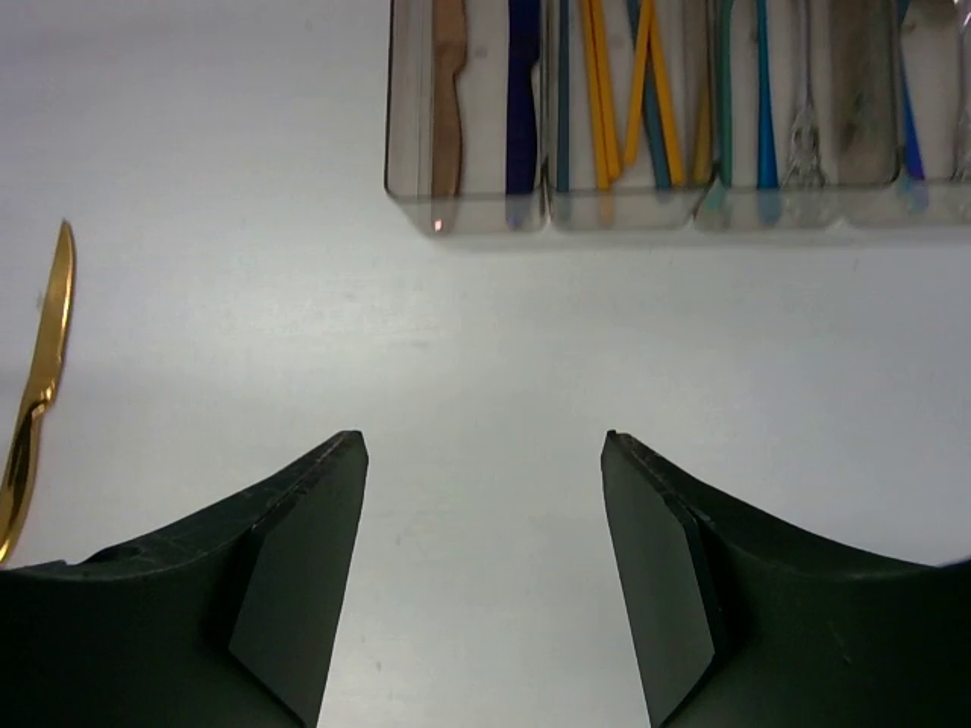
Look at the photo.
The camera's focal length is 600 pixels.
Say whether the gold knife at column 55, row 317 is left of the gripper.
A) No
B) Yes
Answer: B
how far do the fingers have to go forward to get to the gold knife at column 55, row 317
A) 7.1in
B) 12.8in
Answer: A
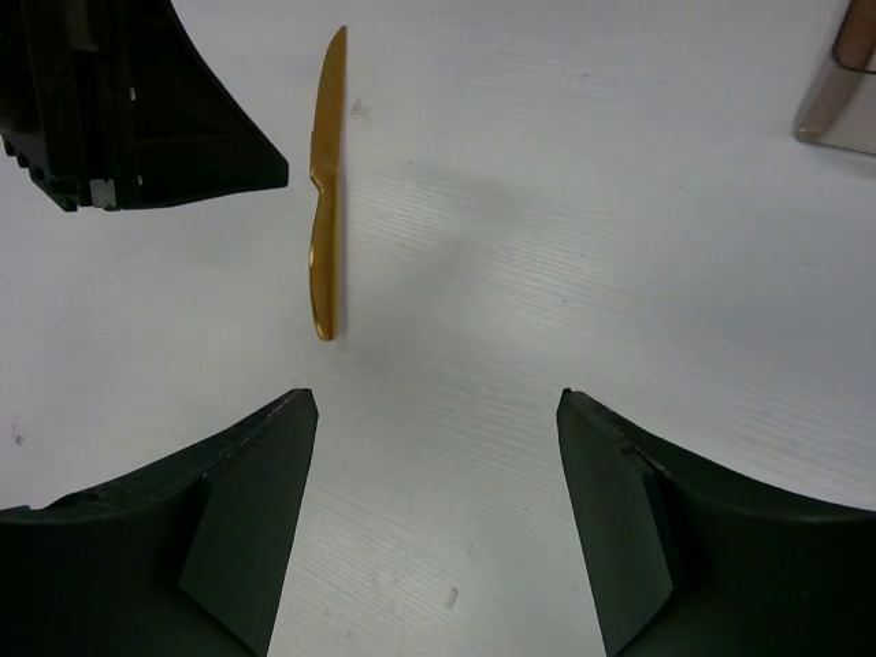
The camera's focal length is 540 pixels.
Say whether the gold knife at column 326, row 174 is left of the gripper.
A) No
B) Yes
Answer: B
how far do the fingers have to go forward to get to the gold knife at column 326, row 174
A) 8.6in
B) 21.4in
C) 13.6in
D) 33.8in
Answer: A
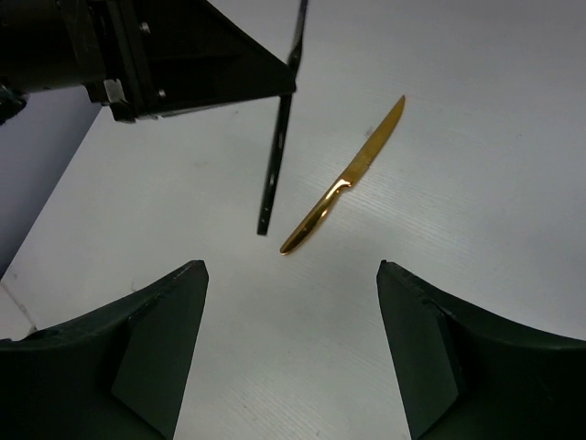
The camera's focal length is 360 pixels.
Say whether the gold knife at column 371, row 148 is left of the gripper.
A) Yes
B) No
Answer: B
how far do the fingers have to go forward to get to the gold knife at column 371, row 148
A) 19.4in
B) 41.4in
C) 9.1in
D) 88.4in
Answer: C
